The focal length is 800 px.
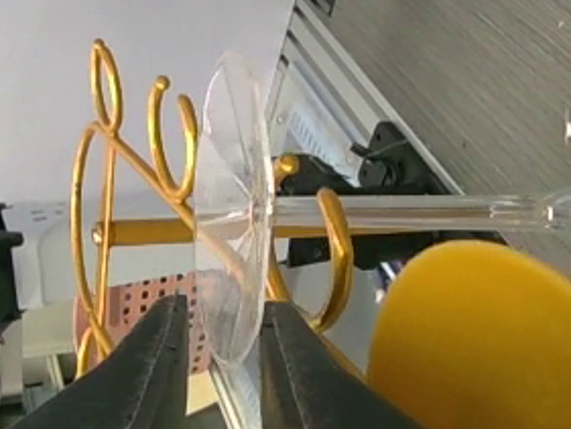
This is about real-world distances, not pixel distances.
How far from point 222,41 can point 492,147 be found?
0.36 m

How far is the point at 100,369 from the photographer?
0.10 metres

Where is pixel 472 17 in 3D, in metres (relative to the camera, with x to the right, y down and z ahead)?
(0.139, -0.147, 0.606)

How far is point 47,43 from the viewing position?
768 millimetres

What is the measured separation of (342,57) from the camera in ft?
2.54

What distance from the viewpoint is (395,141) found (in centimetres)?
69.7

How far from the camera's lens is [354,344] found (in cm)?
77.6

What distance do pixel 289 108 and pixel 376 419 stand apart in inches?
31.69

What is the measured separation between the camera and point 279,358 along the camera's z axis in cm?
11.1

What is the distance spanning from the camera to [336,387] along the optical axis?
97mm

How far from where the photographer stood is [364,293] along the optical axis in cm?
73.4

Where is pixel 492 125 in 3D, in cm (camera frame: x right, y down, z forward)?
(15.0, -6.5, 59.3)

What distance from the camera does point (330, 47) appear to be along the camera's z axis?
792mm

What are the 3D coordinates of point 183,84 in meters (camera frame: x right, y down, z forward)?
(-0.111, -0.141, 0.863)
